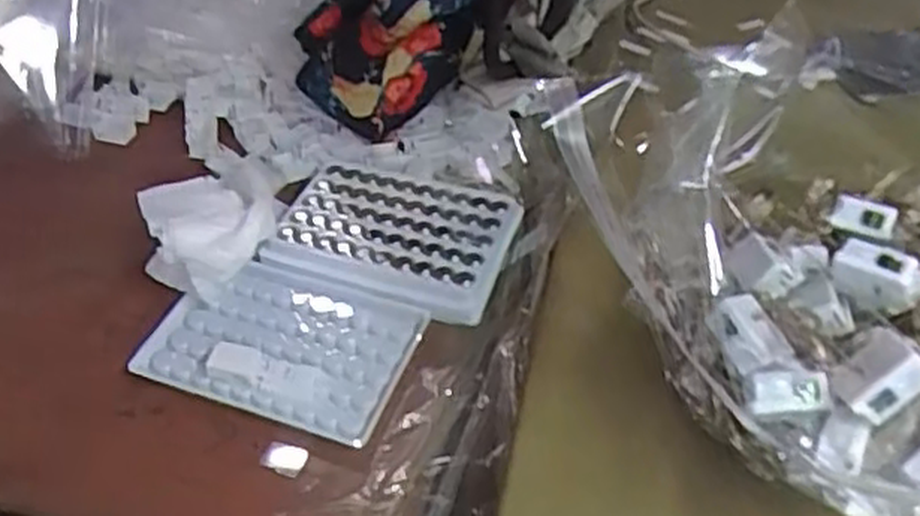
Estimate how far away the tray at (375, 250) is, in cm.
51.6
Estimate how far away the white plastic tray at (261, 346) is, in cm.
46.9
